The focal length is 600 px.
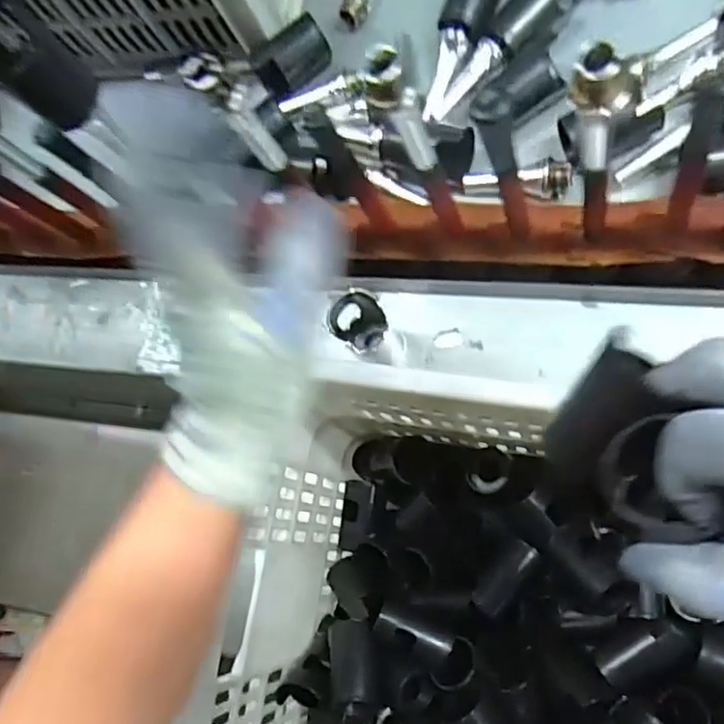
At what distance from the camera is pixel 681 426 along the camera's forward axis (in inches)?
7.60

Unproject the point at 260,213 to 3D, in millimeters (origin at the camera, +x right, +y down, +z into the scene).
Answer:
(-39, -56, 264)

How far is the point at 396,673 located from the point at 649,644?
0.641 feet

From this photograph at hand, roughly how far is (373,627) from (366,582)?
46mm

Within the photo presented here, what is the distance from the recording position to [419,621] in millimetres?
503

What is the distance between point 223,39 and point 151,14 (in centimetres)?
5.9

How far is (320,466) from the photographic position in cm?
52.4

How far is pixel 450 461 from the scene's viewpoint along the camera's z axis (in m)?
0.510

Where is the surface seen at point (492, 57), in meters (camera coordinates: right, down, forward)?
(0.104, -0.223, 0.499)

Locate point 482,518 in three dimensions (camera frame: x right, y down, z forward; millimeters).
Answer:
(109, 144, 508)

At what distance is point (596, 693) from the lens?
0.399 m

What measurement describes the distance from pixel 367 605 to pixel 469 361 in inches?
8.85

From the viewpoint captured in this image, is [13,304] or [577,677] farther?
[13,304]

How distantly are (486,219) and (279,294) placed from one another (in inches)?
10.64

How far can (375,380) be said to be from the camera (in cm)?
36.9

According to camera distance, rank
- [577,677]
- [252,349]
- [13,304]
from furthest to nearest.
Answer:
[13,304], [577,677], [252,349]

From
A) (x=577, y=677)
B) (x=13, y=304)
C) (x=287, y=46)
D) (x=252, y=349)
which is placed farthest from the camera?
(x=13, y=304)

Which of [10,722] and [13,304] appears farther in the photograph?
[13,304]

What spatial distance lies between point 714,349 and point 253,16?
492 millimetres

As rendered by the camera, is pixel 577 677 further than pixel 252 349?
Yes

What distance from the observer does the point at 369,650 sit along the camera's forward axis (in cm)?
46.2

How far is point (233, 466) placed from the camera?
0.275 meters

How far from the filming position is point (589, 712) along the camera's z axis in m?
0.391
